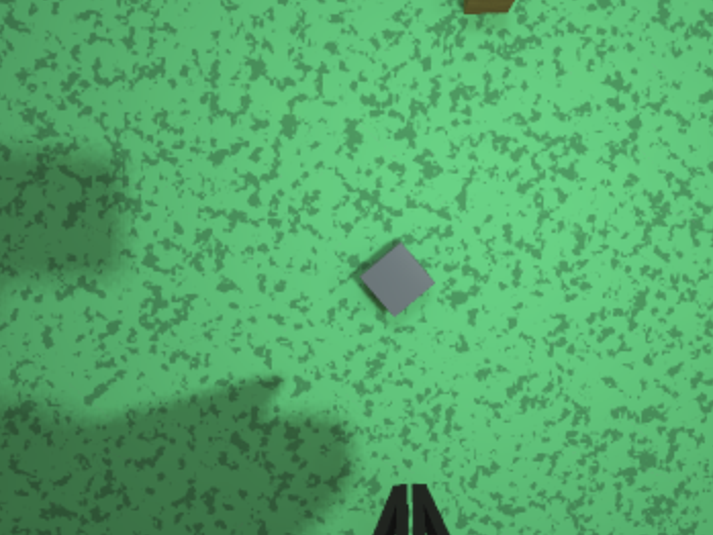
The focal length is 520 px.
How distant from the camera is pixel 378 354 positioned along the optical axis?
39.3 cm

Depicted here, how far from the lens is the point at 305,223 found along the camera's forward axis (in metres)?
0.386

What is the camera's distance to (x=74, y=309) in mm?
405

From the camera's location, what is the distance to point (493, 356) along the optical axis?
38.7 centimetres

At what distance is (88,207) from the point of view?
1.300ft

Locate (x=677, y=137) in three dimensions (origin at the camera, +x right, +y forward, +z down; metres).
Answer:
(0.238, 0.359, -0.096)

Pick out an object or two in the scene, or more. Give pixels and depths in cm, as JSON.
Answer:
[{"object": "cube", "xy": [397, 278], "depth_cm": 35.0}]

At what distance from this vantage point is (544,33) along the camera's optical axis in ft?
1.177

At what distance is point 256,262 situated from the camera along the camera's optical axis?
39.2 cm

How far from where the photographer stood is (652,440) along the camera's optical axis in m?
0.385

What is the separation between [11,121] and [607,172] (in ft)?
1.413

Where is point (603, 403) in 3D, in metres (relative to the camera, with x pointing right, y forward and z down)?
(0.188, 0.384, 0.103)

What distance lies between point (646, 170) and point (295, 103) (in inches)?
10.39
